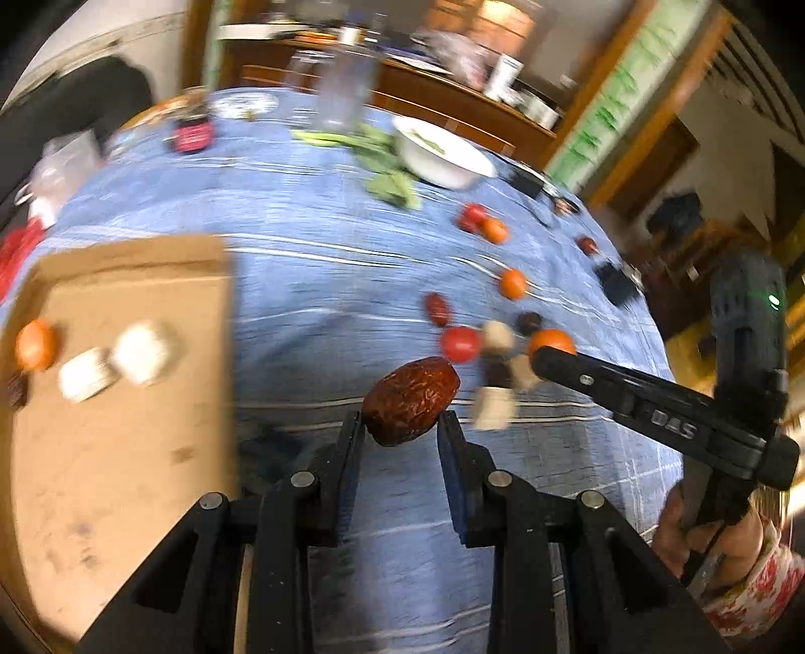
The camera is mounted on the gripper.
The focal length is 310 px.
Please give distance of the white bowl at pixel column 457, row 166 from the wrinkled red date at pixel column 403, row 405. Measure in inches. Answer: About 13.0 inches.
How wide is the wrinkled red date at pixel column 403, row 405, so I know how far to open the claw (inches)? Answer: About 1.1 inches.
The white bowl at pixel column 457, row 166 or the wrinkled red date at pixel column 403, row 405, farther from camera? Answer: The white bowl.
